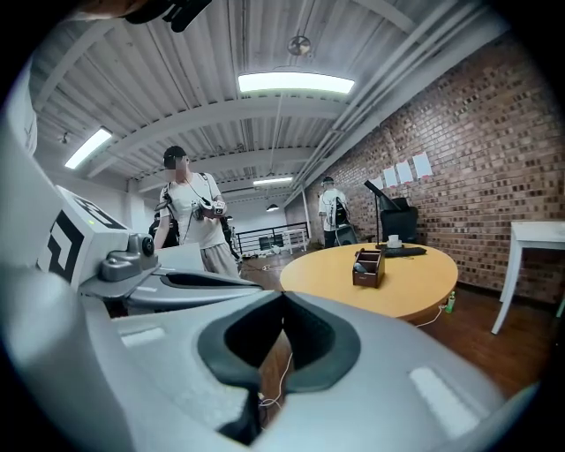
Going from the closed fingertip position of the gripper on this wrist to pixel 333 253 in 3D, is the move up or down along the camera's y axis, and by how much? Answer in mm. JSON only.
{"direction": "down", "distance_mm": 187}

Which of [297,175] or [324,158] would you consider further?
[297,175]

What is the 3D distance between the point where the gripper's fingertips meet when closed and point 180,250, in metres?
0.98

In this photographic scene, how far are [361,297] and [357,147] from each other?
282.4 cm

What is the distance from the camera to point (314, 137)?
2899 millimetres

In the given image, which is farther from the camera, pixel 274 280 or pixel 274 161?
pixel 274 161

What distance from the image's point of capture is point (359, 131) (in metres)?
2.04

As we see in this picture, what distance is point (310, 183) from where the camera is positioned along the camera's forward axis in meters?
4.88

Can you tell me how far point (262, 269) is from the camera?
10.939 feet

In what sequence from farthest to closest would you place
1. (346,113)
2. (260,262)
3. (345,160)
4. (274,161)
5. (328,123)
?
(260,262), (274,161), (345,160), (328,123), (346,113)

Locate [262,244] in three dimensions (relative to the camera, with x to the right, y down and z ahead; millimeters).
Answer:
(-832, 796, 5180)

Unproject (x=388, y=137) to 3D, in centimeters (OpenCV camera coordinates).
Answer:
(161.8, -135.0, 151.2)

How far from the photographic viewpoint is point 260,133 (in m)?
2.53

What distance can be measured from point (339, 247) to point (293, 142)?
294.9cm

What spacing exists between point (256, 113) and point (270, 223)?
160.48 inches

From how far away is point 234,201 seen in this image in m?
5.06

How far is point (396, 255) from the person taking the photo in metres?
0.64

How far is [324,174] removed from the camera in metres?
3.77

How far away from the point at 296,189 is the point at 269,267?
3.26 meters

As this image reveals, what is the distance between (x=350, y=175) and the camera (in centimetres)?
265.7

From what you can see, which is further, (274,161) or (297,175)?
(297,175)

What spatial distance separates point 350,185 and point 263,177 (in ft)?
10.34

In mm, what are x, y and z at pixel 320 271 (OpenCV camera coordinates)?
(213, 268, 726)

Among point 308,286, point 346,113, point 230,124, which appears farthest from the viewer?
point 230,124

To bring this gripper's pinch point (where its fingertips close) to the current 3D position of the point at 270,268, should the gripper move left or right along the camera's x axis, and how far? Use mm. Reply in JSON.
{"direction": "left", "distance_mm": 331}

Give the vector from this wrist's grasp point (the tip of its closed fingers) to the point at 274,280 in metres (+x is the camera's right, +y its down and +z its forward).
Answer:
(-0.191, 1.090, 2.514)

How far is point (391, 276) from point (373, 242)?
223.3 cm
